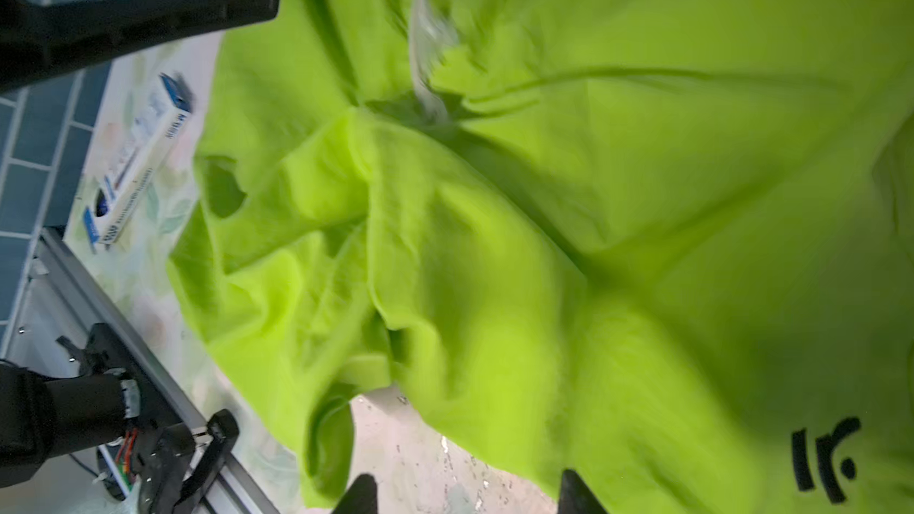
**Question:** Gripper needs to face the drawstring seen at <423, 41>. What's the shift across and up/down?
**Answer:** 2 centimetres left, then 11 centimetres up

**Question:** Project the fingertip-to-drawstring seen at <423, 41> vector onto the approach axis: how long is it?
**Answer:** 20 centimetres

